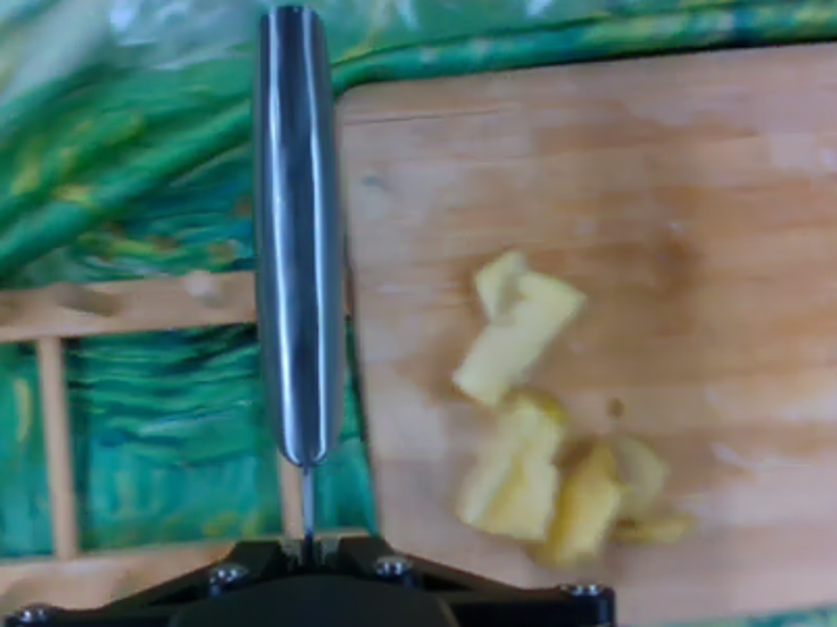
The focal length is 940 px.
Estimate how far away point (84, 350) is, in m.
0.394
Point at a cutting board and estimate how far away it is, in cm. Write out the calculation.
Location: (738, 186)
Opposite edges: (655, 59), (703, 618)
Size in pixels = √((703 - 655)² + (618 - 59)²) = 561 px
True size ≈ 23.2 cm
Depth = focal length · true size / size in pixels = 940 · 23.2 / 561 = 38.9 cm
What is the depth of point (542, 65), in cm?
39.3
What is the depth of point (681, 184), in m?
0.393
